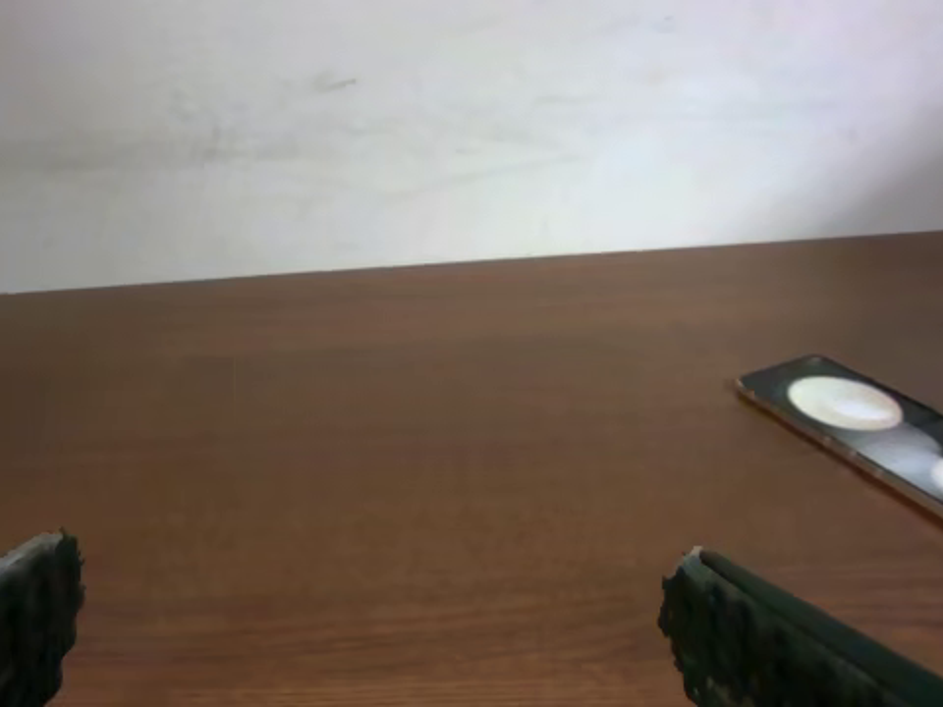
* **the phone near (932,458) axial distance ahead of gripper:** 198 millimeters.
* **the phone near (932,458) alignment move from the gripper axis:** 281 millimeters to the right, 119 millimeters down.
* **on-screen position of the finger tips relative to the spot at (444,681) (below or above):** Above.
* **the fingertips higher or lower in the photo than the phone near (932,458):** Lower.
